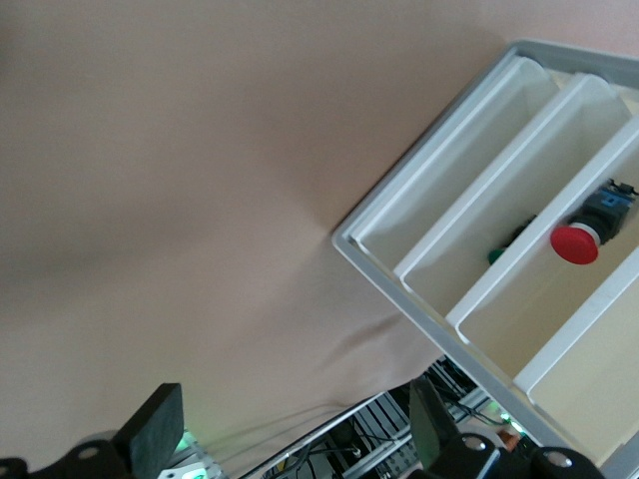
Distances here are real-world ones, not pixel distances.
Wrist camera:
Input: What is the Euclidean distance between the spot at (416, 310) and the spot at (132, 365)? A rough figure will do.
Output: From the spot at (416, 310) to the spot at (132, 365) it is 27cm.
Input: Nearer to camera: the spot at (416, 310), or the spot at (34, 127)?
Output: Depth-wise, of the spot at (416, 310) and the spot at (34, 127), the nearer is the spot at (34, 127).
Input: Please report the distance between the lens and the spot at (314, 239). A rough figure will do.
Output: The camera is separated from the spot at (314, 239) by 41cm.
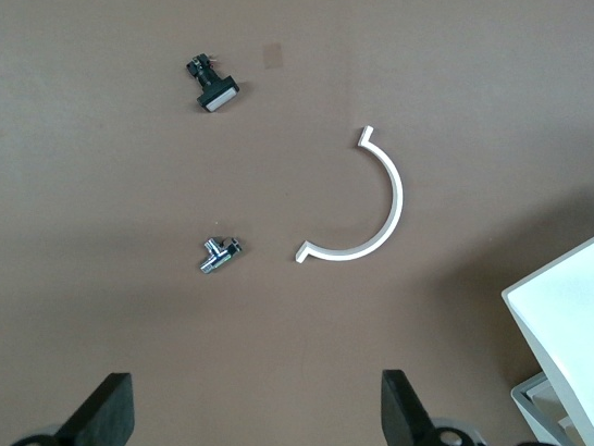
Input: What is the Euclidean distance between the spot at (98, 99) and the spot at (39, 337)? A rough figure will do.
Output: From the spot at (98, 99) to the spot at (39, 337) it is 34cm.
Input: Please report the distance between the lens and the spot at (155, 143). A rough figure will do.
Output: The camera is separated from the spot at (155, 143) by 54cm.
